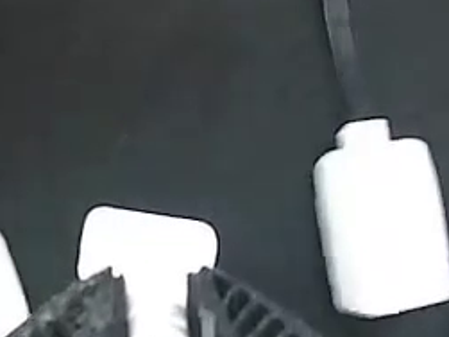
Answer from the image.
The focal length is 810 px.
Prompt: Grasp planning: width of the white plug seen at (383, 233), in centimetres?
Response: 3.7 centimetres or so.

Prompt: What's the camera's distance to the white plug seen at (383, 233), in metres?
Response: Roughly 0.237 metres from the viewpoint.

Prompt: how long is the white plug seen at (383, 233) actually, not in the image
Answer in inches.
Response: It comes to about 2.3 inches.

